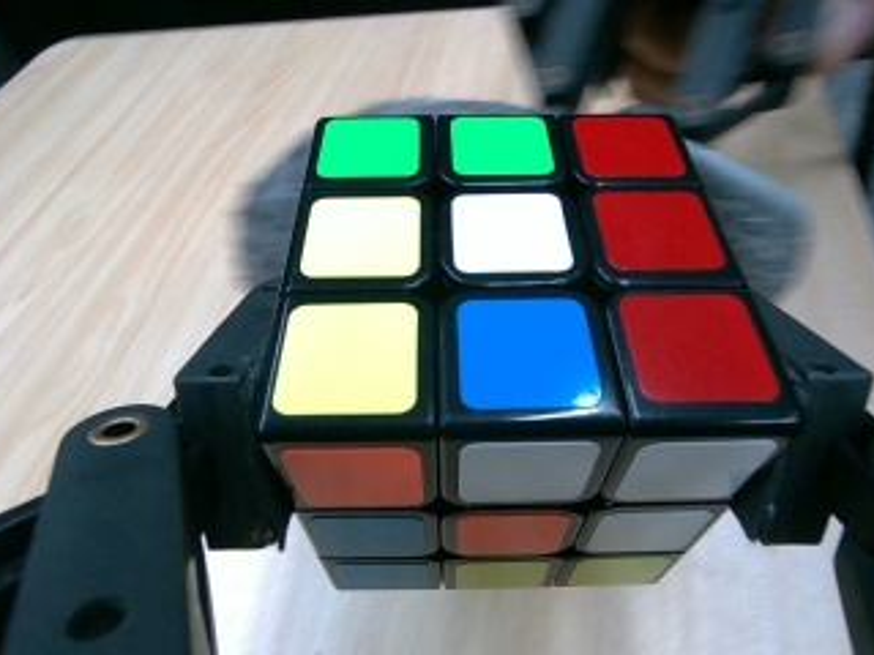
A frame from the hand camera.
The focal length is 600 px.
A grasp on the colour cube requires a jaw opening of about 6.2 centimeters.
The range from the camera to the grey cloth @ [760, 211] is 11.4 centimeters.
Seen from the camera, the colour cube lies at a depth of 6.9 centimeters.
